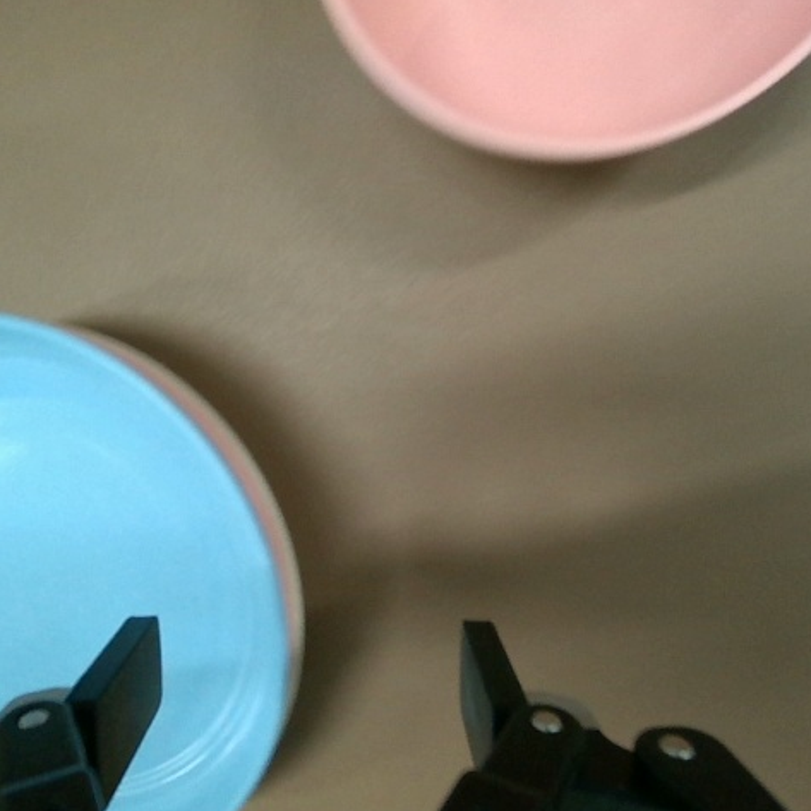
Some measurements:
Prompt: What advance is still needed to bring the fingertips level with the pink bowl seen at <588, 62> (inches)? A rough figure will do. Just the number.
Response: 2

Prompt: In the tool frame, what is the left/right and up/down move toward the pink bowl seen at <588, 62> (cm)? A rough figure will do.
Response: right: 8; up: 16

